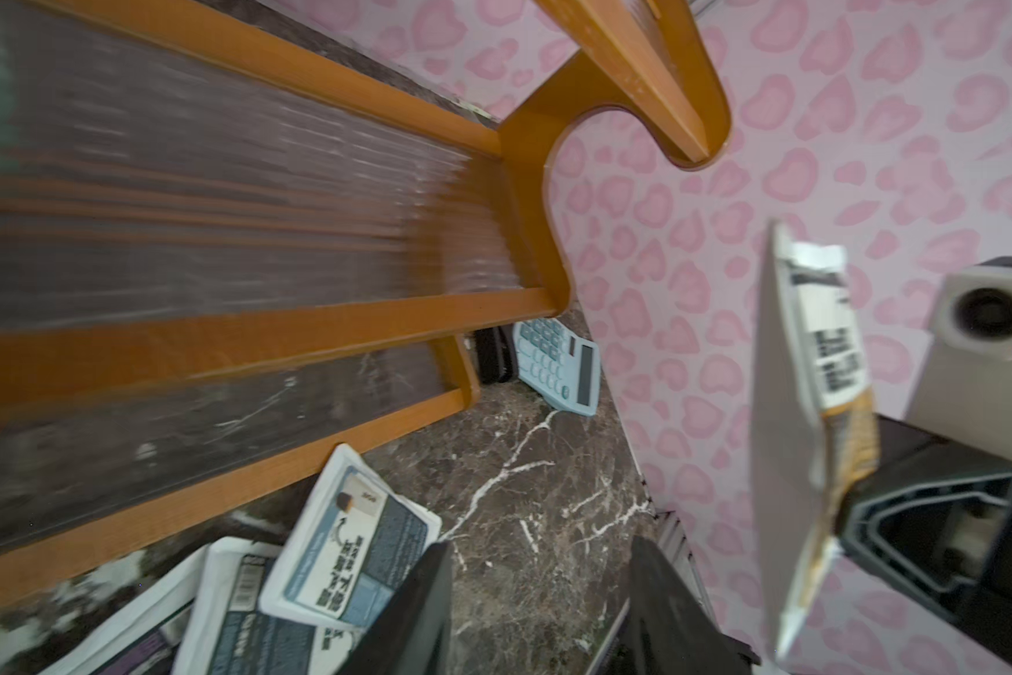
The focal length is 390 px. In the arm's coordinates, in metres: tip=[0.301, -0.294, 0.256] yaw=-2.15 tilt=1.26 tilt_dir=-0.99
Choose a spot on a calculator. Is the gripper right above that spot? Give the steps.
Calculator: pixel (557, 363)
Going straight down, the gripper lands at: (220, 593)
Gap right in the image ≈ 0.278 m
Gap up in the image ≈ 0.255 m
Image right, in the arm's axes = (cos(yaw), sin(yaw)) = (cos(-2.15), sin(-2.15)) = (-0.547, -0.837)
Image up, in the arm's axes = (-sin(yaw), cos(yaw)) = (0.837, -0.547)
Move = gap right × image right + gap up × image up = 0.278 × (-0.547, -0.837) + 0.255 × (0.837, -0.547) = (0.061, -0.372) m
Goal = tip + move = (0.301, -0.294) + (0.061, -0.372) = (0.362, -0.666) m
Distance to move = √(0.061² + (-0.372)²) = 0.377 m
Lined up (within 0.02 m)? 0.377 ≥ 0.02, so no
